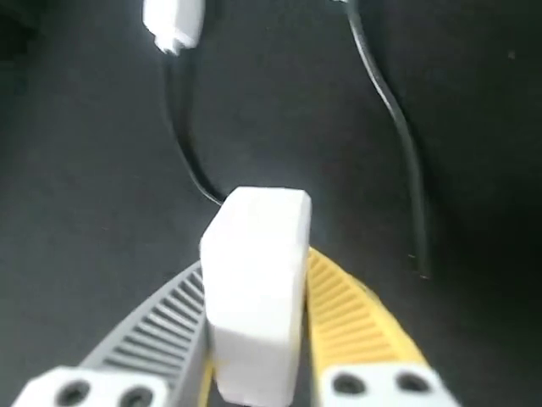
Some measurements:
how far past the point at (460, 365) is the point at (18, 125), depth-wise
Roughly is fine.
20 cm behind.
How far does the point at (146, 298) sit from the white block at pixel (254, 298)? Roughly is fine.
About 16 cm, straight-line.
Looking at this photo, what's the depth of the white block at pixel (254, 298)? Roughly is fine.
Depth: 9 cm.
